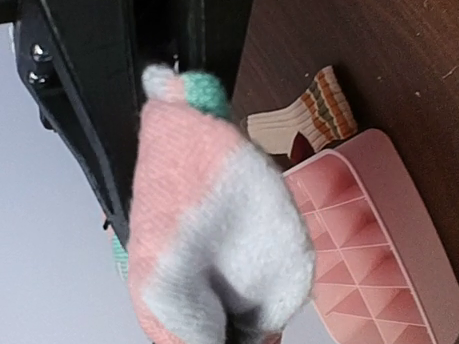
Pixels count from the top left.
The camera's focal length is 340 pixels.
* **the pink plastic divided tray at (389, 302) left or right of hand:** right
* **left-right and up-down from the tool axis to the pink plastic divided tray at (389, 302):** right 266 mm, down 260 mm
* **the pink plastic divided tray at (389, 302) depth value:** 373 mm
